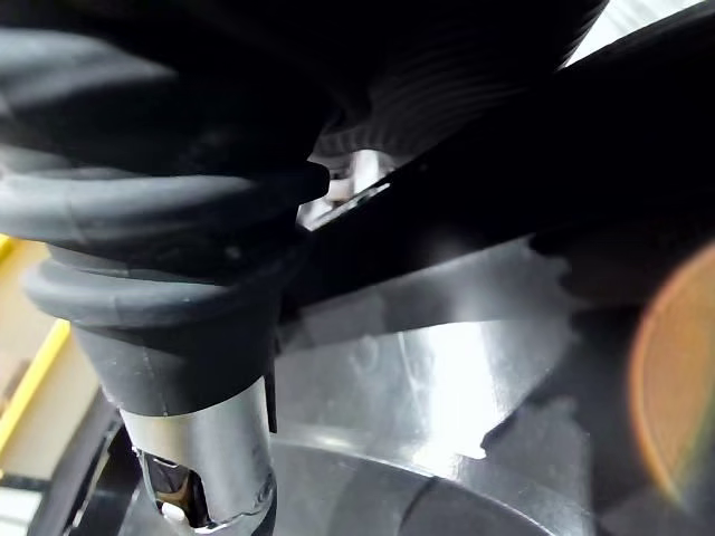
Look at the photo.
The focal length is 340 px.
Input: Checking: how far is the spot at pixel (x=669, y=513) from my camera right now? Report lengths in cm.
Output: About 6.4cm from the camera.
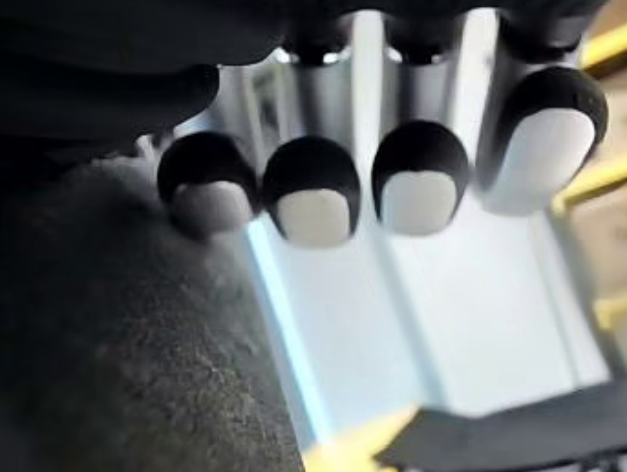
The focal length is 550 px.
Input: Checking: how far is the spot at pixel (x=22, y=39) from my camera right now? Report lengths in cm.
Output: About 5.5cm from the camera.
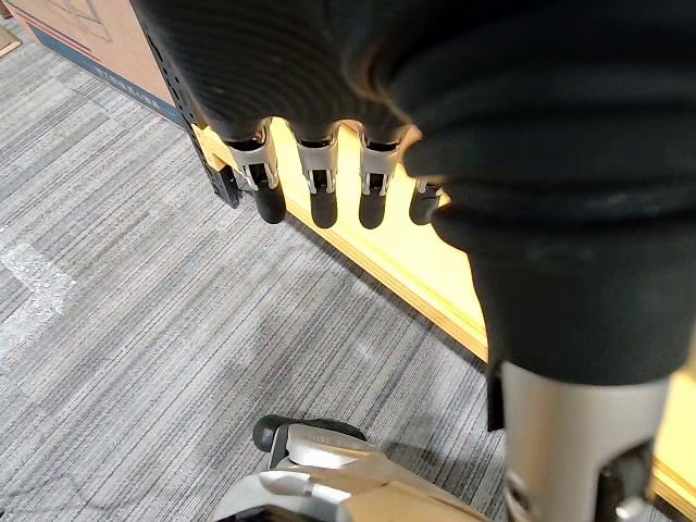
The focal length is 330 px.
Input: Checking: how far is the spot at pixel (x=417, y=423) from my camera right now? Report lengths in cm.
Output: About 57.1cm from the camera.
